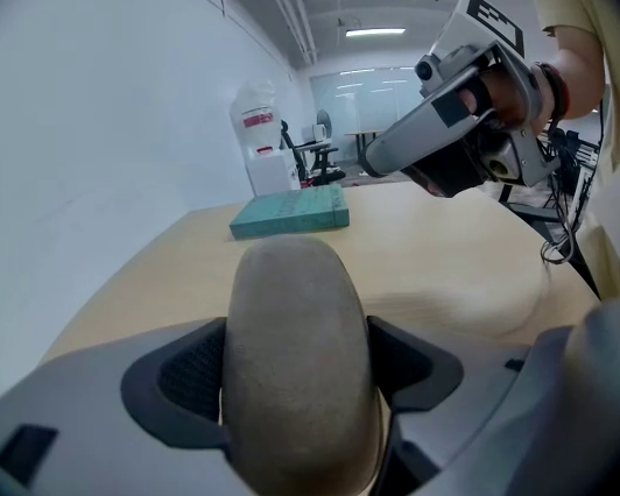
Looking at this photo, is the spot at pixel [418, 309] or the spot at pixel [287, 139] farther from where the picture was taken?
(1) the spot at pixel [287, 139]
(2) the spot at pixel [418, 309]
1

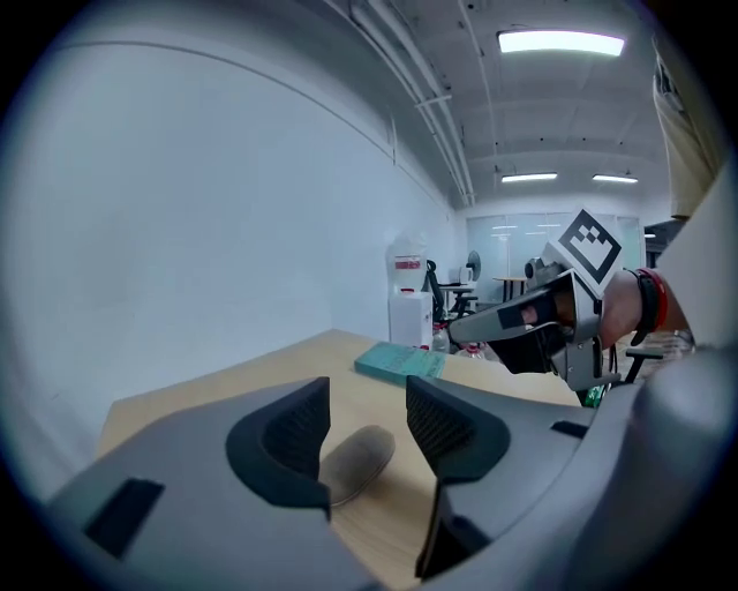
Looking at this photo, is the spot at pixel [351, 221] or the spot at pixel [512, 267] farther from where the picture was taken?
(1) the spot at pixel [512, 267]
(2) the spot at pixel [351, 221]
1

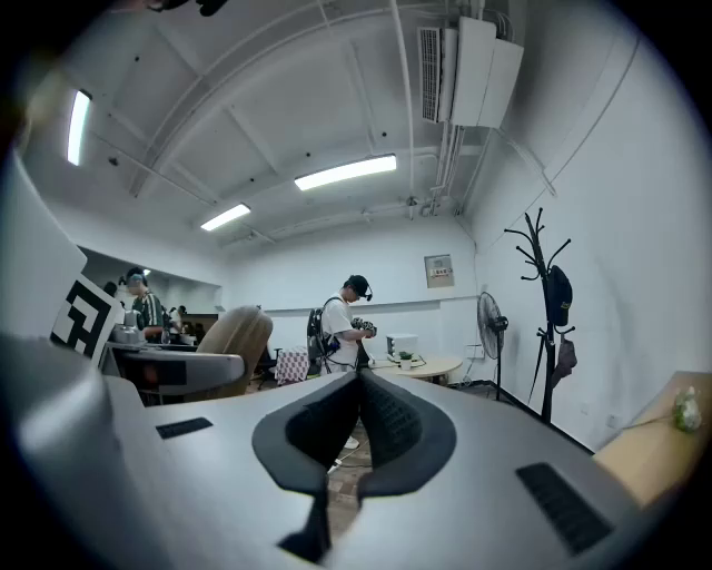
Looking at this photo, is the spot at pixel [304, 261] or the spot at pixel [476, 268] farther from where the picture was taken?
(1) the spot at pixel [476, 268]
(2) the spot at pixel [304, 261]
2

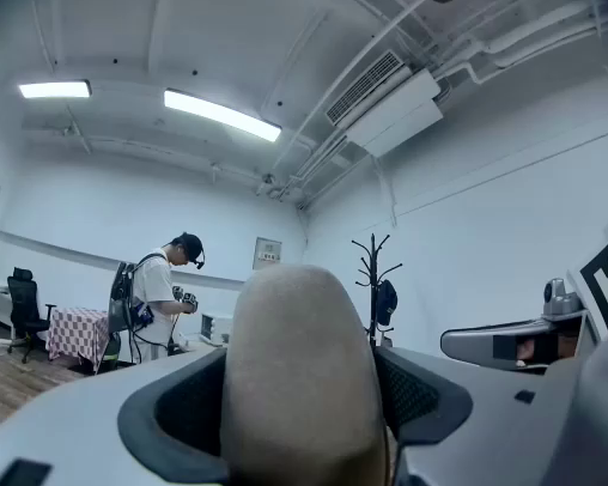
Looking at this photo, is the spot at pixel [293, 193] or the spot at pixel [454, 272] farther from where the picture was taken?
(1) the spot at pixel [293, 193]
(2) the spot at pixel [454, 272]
1

